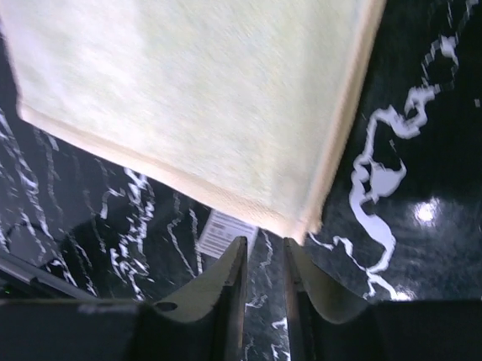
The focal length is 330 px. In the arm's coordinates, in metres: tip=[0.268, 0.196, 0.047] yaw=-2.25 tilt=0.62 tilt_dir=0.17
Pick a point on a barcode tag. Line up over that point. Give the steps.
Barcode tag: at (223, 228)
Spot straight below the gripper: (301, 206)
Error right in the picture ~ -0.055 m
Error up in the picture ~ -0.030 m
Picture right, in the arm's axes = (cos(yaw), sin(yaw)) = (cos(-2.25), sin(-2.25)) = (-0.628, -0.778)
Picture up, in the arm's axes = (-sin(yaw), cos(yaw)) = (0.778, -0.628)
Move = error right * picture right + error up * picture up = -0.055 * (-0.628, -0.778) + (-0.030) * (0.778, -0.628) = (0.011, 0.062) m
New position = tip + move = (0.268, 0.196) + (0.011, 0.062) = (0.279, 0.258) m
Length of the move = sqrt(0.011**2 + 0.062**2) = 0.063 m
Lined up to begin with (within 0.02 m)? 0.063 >= 0.02, so no
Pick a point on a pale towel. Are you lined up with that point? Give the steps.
Pale towel: at (223, 97)
Spot straight below the gripper: (301, 206)
Error right in the picture ~ -0.044 m
Error up in the picture ~ 0.056 m
Picture right, in the arm's axes = (cos(yaw), sin(yaw)) = (cos(-2.25), sin(-2.25)) = (-0.628, -0.778)
Picture up, in the arm's axes = (-sin(yaw), cos(yaw)) = (0.778, -0.628)
Move = error right * picture right + error up * picture up = -0.044 * (-0.628, -0.778) + 0.056 * (0.778, -0.628) = (0.071, -0.001) m
New position = tip + move = (0.268, 0.196) + (0.071, -0.001) = (0.339, 0.195) m
Length of the move = sqrt(0.071**2 + (-0.001)**2) = 0.071 m
Lined up (within 0.02 m)? 0.071 >= 0.02, so no
